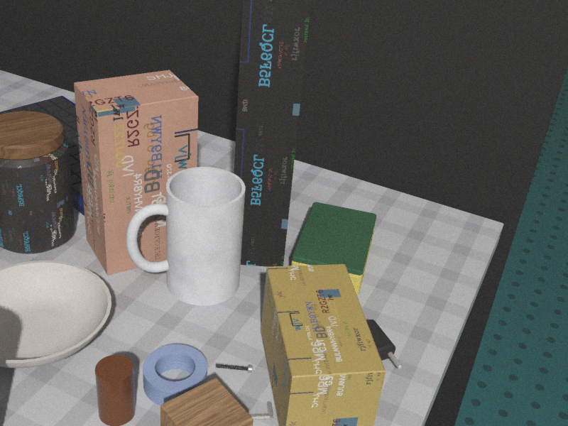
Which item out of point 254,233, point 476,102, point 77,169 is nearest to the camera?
point 254,233

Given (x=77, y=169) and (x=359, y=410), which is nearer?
(x=359, y=410)

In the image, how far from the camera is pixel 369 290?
0.70 m

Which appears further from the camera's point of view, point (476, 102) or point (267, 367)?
point (476, 102)

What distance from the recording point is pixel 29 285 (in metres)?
0.65

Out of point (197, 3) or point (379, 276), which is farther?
point (197, 3)

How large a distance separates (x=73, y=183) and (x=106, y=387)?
332 millimetres

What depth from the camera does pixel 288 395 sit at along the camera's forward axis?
50.9 cm

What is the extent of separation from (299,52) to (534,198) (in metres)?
1.80

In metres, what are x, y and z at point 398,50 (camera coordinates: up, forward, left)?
(0.220, 0.966, -0.155)

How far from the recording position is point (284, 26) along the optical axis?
1.921ft

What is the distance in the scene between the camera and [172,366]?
1.941 ft

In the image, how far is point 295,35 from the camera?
589 mm

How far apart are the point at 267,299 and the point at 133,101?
0.20 meters

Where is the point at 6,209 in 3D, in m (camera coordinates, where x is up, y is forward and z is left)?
(0.003, 0.671, 0.261)

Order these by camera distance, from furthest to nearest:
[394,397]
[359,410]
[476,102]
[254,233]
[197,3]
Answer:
[197,3], [476,102], [254,233], [394,397], [359,410]

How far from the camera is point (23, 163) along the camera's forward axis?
2.127ft

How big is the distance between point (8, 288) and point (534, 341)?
1343mm

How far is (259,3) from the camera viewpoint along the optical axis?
1.888 feet

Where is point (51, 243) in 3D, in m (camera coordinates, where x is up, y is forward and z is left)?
(-0.030, 0.703, 0.229)

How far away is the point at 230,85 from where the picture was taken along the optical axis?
1.11 m

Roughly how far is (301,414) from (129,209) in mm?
258

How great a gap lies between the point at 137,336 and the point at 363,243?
0.785 feet
